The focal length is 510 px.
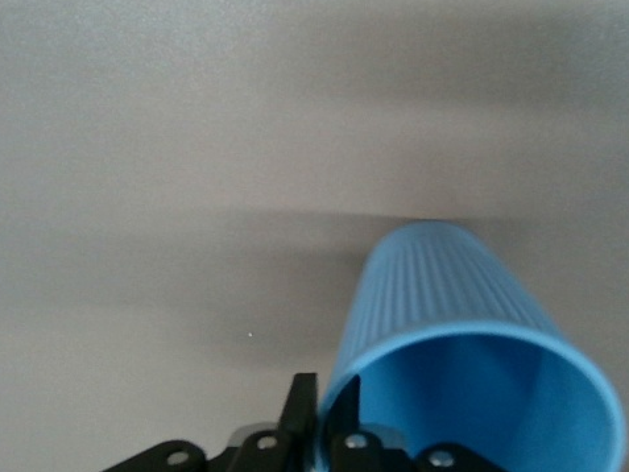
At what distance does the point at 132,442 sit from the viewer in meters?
0.28

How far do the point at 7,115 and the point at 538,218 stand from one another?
0.23 m

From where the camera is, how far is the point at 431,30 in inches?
7.43

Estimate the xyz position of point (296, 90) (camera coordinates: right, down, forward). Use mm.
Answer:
(-7, -57, 202)

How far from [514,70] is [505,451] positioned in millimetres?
140

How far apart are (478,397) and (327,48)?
0.15 meters

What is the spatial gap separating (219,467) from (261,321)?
0.408 ft

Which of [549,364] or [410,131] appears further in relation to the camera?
[410,131]

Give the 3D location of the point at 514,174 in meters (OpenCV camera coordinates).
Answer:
(0.084, -0.026, 0.207)

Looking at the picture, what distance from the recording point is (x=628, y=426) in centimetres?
25.1

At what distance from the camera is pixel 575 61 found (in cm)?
18.8

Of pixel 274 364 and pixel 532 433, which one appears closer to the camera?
pixel 532 433

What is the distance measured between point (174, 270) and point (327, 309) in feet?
0.24

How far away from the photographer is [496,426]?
0.595 ft

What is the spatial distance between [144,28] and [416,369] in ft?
0.58

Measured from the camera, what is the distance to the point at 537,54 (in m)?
0.19

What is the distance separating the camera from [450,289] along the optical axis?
151 mm

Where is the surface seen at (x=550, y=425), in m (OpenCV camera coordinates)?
(0.078, 0.063, 0.164)

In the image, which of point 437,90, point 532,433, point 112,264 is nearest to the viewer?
point 532,433

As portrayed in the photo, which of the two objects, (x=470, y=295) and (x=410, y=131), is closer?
(x=470, y=295)

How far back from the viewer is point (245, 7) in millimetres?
192

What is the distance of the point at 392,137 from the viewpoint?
0.21 metres

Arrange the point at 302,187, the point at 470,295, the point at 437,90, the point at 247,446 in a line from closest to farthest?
the point at 247,446, the point at 470,295, the point at 437,90, the point at 302,187
